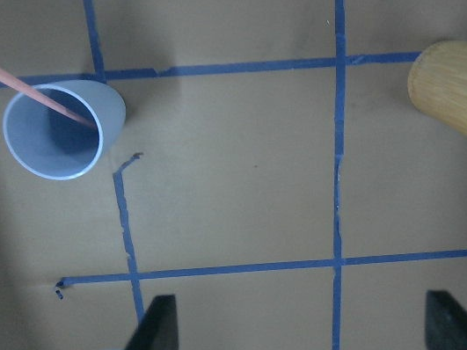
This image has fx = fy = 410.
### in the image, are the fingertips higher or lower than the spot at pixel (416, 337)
In the image, the fingertips appear higher than the spot at pixel (416, 337).

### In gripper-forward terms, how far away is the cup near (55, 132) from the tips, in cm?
Looks like 23.0 cm.

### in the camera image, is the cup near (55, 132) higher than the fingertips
Yes.

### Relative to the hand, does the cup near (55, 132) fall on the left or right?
From what I can see, left.

